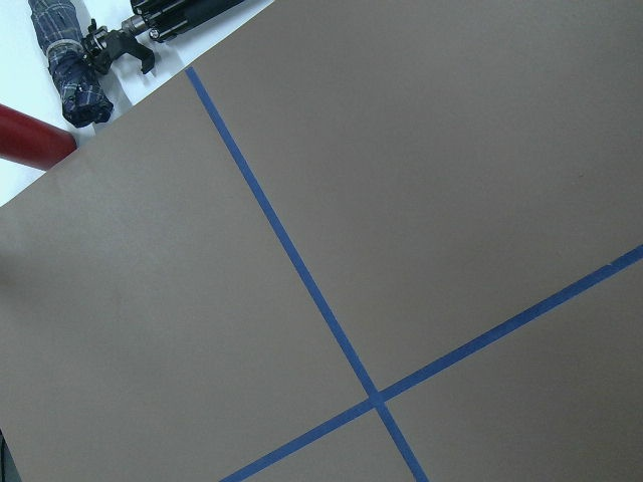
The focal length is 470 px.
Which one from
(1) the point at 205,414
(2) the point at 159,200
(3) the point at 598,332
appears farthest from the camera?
(2) the point at 159,200

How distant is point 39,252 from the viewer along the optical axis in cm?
54.2

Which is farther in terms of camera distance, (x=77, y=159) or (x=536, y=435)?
(x=77, y=159)

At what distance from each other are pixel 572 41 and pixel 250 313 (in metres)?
0.394

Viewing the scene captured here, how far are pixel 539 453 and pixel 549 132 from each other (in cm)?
28.1

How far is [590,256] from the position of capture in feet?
1.318

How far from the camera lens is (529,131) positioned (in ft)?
1.383

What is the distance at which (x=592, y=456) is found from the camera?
390 millimetres

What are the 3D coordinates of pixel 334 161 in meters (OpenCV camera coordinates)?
(0.012, -0.082, 0.464)

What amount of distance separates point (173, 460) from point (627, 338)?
0.443m

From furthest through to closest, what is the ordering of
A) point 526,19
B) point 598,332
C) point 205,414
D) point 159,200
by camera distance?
point 159,200 > point 205,414 > point 526,19 > point 598,332

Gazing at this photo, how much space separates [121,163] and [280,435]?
34.0 centimetres

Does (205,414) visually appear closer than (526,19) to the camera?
No

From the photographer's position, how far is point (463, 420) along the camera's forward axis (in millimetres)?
416

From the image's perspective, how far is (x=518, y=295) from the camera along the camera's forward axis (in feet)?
1.356

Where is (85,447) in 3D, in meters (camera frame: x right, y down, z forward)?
(-0.256, 0.221, 0.506)

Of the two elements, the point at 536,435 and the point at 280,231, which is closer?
the point at 536,435

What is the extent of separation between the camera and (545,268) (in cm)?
41.0

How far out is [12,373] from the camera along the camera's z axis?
53.7 centimetres

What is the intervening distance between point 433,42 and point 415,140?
96 millimetres

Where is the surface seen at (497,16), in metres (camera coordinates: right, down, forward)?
(0.165, -0.213, 0.436)

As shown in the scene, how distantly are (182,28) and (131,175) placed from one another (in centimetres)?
22.8

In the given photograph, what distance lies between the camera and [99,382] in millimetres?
508
